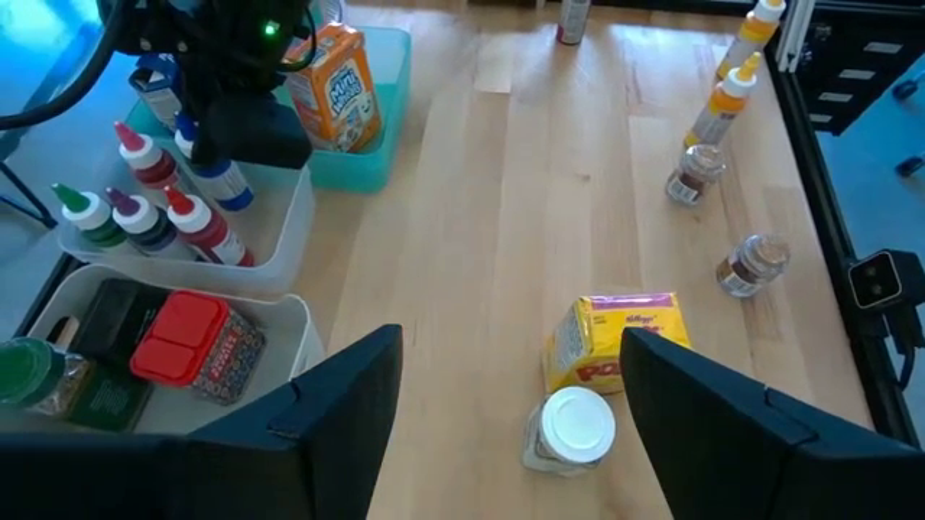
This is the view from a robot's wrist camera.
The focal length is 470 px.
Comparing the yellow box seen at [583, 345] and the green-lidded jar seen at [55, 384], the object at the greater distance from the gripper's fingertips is the green-lidded jar.
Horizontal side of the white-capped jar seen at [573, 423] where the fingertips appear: left
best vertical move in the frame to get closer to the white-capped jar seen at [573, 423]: down
